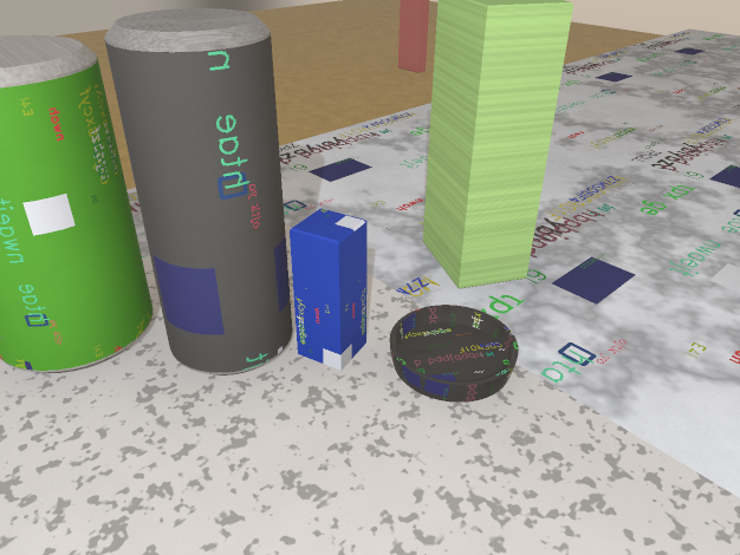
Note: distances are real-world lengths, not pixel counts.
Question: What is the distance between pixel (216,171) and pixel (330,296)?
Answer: 6.5 cm.

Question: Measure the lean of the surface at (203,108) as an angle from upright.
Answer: 0 deg.

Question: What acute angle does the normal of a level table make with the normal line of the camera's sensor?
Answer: 58 deg.

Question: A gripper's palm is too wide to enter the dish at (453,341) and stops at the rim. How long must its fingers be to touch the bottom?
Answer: 0.8 cm.

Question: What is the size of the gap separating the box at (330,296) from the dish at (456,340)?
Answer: 1.1 cm.

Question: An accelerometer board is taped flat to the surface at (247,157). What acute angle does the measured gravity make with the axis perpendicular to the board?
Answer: 90 deg.

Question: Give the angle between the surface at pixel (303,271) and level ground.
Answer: 90 deg.

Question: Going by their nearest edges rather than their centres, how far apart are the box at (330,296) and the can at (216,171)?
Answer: 0.5 cm.

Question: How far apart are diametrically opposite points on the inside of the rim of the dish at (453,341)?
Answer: 5.0 cm.

